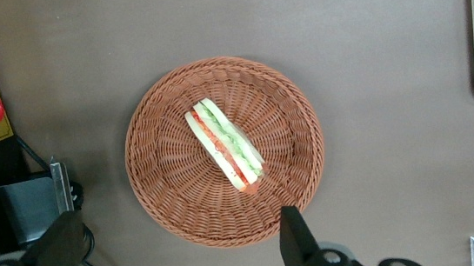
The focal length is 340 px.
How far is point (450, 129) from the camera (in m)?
0.548
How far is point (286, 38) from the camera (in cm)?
52.4
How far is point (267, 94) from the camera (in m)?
0.523
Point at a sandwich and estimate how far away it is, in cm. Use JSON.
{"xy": [224, 144], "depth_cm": 45.4}
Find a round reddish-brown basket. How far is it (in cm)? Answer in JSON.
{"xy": [165, 181], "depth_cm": 54.6}
